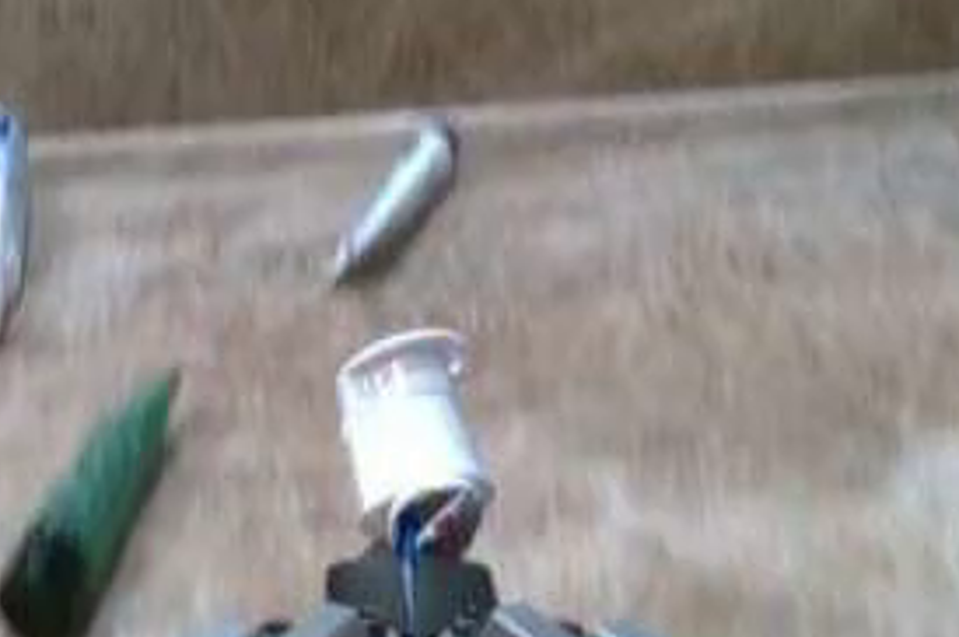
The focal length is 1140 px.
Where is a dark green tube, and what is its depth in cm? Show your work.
Position in the image: (61, 568)
Endpoints: (56, 485), (131, 523)
Apparent size = √((131 − 56)² + (523 − 485)²) = 84 px
True size ≈ 2.6 cm
Distance from the camera = focal length × true size ÷ apparent size = 1140 × 2.6 ÷ 84 = 35.3 cm
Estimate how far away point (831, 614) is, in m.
0.331
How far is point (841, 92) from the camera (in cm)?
61.2
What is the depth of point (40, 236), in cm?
55.5
